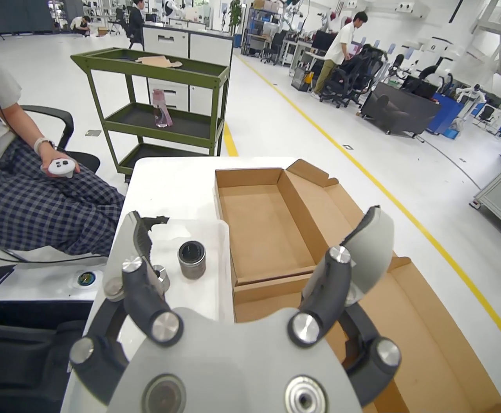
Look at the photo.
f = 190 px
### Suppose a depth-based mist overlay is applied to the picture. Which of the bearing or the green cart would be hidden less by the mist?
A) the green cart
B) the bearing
B

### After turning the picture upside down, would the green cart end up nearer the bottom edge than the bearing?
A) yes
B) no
A

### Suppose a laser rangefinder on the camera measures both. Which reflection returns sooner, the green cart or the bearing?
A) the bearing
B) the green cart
A

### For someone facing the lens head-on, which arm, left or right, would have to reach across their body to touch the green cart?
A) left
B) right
A

